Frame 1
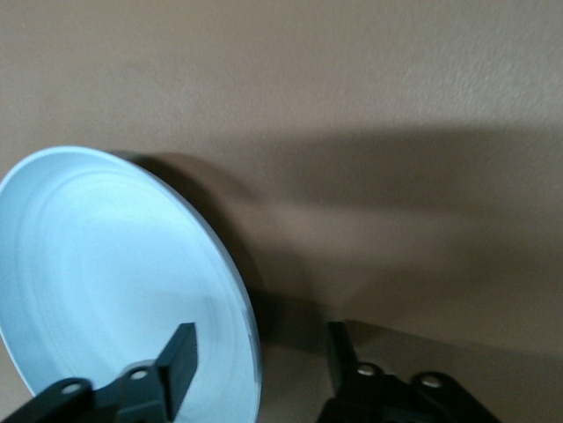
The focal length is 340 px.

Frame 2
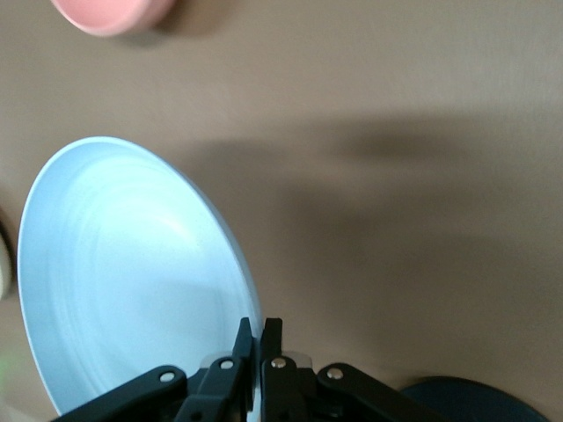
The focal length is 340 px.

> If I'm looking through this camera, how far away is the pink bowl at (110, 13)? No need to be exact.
Approx. 30 centimeters
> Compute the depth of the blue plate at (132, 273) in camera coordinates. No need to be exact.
Approx. 21 centimeters
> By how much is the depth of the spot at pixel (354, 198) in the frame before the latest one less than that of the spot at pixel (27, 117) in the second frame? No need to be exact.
30 centimeters
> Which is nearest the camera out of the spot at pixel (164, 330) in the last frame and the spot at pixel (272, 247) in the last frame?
The spot at pixel (164, 330) in the last frame
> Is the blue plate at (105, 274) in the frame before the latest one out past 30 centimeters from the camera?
No
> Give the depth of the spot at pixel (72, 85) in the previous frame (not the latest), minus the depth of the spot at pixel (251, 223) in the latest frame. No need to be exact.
-13 centimeters
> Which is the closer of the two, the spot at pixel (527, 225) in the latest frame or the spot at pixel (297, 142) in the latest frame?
The spot at pixel (527, 225) in the latest frame
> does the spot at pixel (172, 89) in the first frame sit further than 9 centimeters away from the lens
Yes
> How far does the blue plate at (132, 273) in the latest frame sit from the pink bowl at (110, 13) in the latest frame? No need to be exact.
Approx. 24 centimeters
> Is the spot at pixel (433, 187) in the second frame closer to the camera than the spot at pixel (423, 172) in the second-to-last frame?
No
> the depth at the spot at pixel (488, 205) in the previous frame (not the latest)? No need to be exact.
Approx. 12 centimeters
